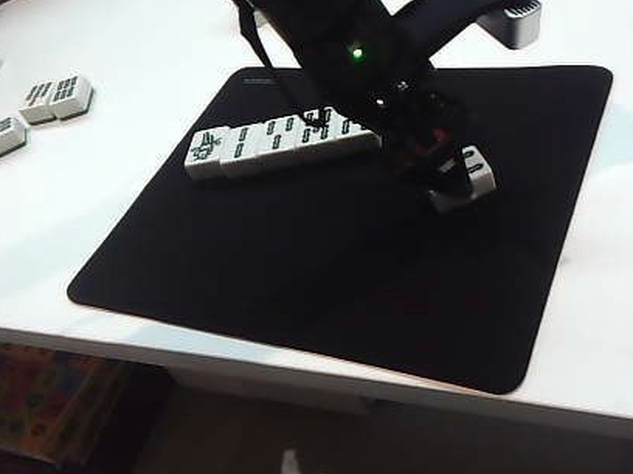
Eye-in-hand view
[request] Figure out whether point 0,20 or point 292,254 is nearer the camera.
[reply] Point 292,254
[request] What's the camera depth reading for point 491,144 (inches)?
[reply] 20.2 inches
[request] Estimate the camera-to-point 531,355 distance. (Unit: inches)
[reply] 15.4 inches
